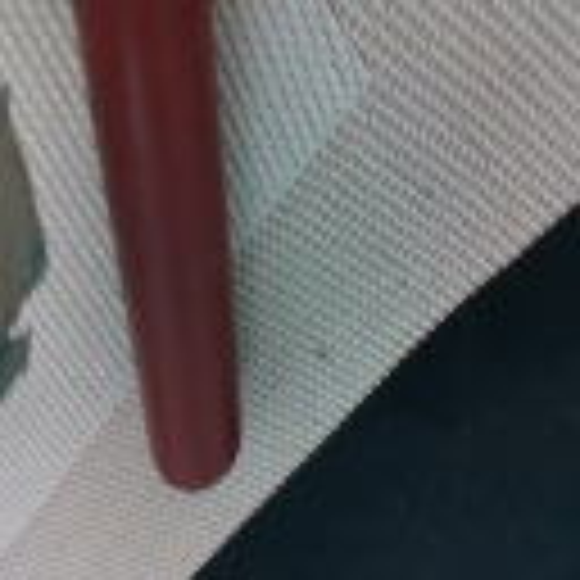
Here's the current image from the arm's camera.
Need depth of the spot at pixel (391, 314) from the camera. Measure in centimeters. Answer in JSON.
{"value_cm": 11.9}
